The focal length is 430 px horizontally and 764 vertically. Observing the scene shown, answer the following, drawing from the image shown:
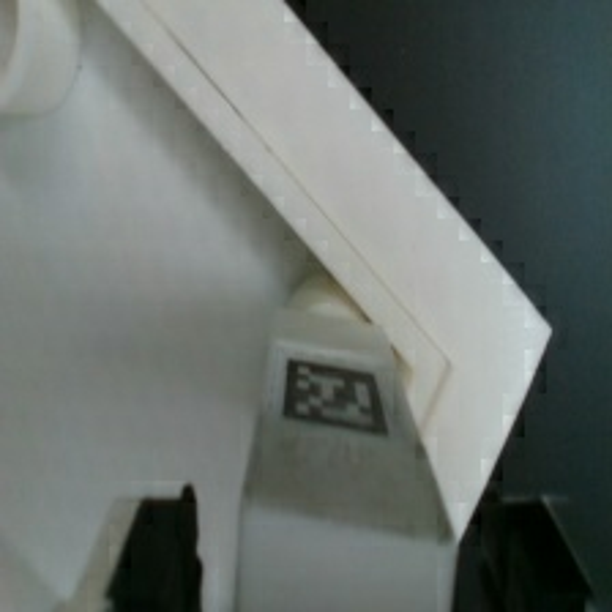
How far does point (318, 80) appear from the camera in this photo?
0.375 ft

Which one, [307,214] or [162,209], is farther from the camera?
[162,209]

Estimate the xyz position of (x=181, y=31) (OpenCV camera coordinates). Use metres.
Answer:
(-0.034, -0.040, 0.114)

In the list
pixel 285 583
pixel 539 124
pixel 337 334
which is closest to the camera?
pixel 285 583

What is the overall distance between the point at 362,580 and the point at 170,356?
0.105 metres

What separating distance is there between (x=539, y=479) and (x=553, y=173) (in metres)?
0.062

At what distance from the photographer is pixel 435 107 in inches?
5.61

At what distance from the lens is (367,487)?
0.063 metres

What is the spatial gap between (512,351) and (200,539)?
112 mm

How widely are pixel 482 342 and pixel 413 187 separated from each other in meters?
0.032

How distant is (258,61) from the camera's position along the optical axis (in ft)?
0.375

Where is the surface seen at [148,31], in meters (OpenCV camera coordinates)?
(-0.042, -0.040, 0.114)

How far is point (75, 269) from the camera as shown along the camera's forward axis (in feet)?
0.483

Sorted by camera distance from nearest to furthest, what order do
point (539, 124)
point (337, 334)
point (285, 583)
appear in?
point (285, 583)
point (337, 334)
point (539, 124)

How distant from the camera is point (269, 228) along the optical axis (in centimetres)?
14.4

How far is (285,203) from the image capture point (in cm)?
11.9

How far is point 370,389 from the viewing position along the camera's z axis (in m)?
0.086

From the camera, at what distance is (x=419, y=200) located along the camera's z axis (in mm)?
118

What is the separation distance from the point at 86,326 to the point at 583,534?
7.24 inches

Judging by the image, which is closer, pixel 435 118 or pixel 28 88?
pixel 28 88

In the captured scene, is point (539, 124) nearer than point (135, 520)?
No

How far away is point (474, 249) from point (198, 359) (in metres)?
0.092

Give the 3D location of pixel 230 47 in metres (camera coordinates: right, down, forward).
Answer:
(-0.021, -0.038, 0.114)
